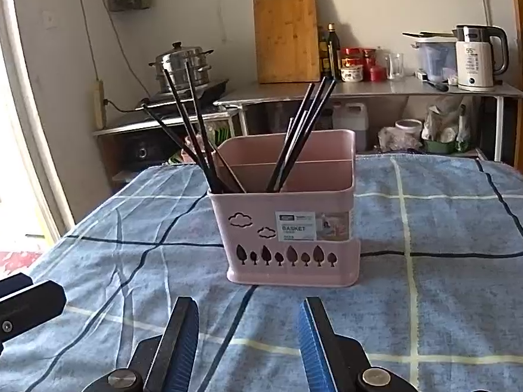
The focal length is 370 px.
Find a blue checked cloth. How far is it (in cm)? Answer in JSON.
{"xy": [471, 294], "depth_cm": 30.8}
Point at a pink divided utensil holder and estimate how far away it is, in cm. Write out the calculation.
Location: (289, 237)
Endpoints: (215, 214), (353, 207)
Size in the image = √((353 − 215)² + (214 − 207)²) = 138 px
True size ≈ 13.9 cm
Depth = focal length × true size / size in the image = 370 × 13.9 / 138 = 37.3 cm
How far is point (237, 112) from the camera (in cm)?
139.5
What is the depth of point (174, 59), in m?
1.50
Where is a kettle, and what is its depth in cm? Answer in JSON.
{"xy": [478, 70], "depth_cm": 101.6}
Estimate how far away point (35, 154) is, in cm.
141.8
